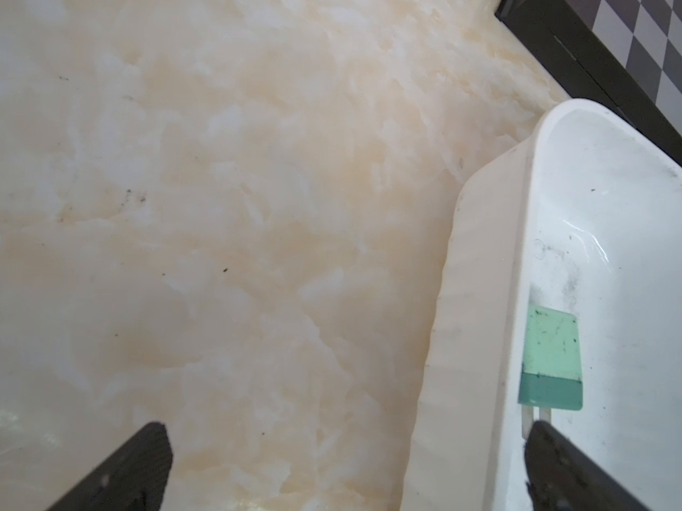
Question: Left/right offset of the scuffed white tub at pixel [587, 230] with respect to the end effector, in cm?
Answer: right by 15.7

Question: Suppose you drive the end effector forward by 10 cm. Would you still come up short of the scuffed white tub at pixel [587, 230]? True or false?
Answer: true

